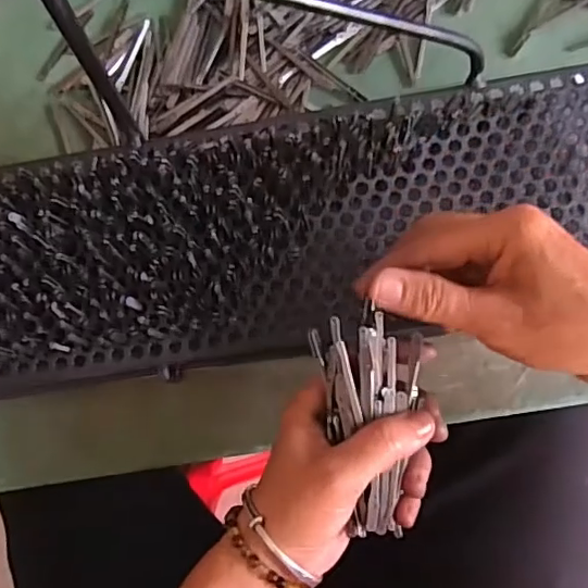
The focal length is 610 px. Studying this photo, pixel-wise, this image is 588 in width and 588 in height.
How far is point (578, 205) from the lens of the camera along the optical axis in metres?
0.369

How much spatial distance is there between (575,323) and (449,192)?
13.2cm

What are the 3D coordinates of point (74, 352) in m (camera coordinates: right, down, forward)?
(-0.133, 0.036, 0.358)

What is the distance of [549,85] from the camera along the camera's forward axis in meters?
0.390

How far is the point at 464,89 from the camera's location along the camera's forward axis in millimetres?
386

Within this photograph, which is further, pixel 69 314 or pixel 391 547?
pixel 391 547

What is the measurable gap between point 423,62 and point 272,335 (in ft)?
0.775

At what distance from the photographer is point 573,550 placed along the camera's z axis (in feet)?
1.477

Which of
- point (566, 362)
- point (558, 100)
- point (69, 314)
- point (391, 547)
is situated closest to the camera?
point (566, 362)

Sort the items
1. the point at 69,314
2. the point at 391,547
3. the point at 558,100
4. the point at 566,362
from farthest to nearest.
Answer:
the point at 391,547, the point at 558,100, the point at 69,314, the point at 566,362

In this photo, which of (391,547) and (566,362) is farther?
(391,547)

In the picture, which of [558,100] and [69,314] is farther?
[558,100]

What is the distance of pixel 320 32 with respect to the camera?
458 mm

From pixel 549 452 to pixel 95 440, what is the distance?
33.2 centimetres

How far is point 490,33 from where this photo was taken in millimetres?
463

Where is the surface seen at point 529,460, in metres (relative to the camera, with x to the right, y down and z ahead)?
(0.172, 0.125, 0.464)

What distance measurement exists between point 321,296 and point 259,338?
44 mm

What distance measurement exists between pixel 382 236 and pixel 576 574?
0.289 metres

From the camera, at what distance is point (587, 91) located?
38.6 centimetres

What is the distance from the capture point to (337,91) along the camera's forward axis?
0.451 meters

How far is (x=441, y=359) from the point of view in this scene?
0.419m

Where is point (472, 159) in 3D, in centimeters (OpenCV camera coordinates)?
(10.4, -7.9, 38.1)

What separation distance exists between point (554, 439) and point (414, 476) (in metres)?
0.204
